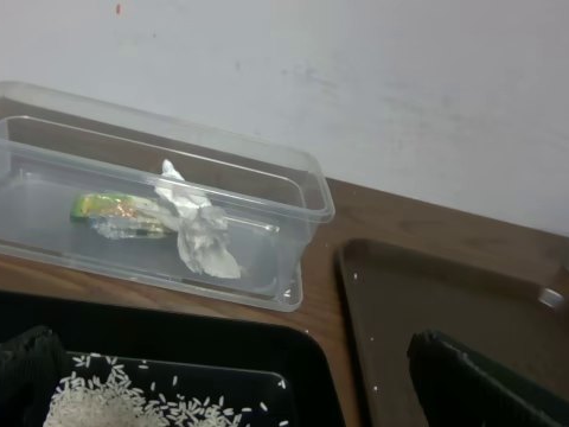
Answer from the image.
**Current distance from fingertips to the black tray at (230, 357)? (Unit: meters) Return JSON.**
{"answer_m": 0.194}

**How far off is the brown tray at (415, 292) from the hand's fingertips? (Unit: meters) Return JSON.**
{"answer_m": 0.377}

